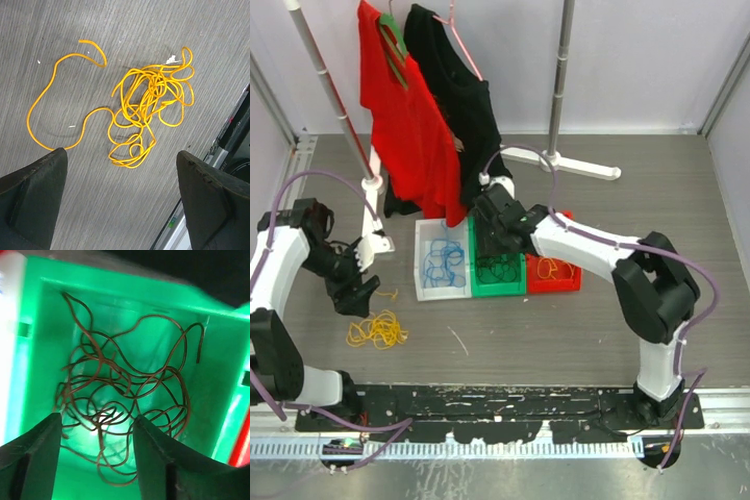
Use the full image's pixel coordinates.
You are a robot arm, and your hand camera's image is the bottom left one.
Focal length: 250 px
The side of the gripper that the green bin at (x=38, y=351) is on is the left.
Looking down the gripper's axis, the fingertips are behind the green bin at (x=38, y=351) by 2.1 cm.
